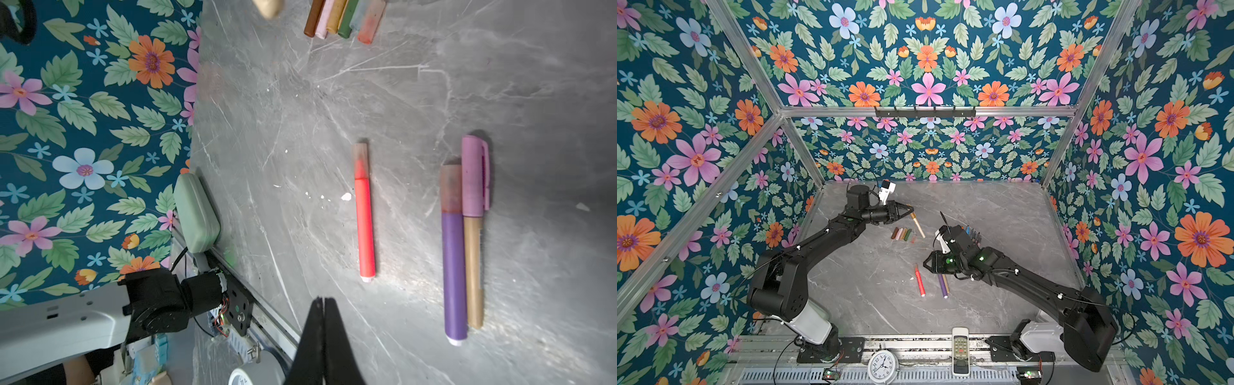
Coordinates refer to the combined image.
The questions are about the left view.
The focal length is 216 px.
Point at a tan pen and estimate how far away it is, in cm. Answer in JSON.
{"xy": [473, 267], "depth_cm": 16.5}
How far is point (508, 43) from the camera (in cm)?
15.9
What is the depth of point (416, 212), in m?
0.201
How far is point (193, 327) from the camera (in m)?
0.507
